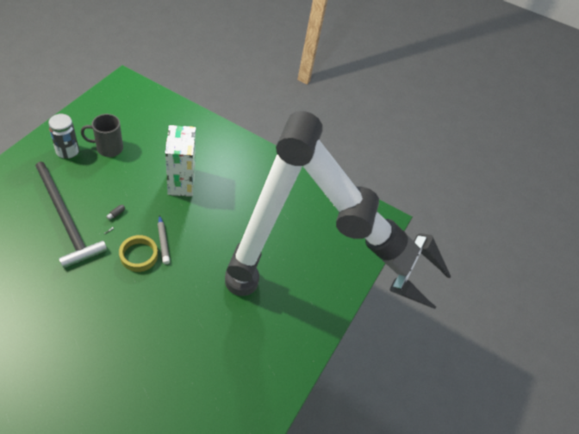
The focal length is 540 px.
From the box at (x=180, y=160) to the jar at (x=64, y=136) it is 0.34 m.
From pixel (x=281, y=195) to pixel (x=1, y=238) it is 0.76 m.
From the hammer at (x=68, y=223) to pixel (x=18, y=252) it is 0.14 m.
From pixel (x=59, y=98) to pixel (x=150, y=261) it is 1.70 m.
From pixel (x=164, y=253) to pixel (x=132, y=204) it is 0.19 m.
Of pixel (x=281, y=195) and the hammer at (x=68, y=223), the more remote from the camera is the hammer at (x=68, y=223).
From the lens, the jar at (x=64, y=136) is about 1.42 m away.
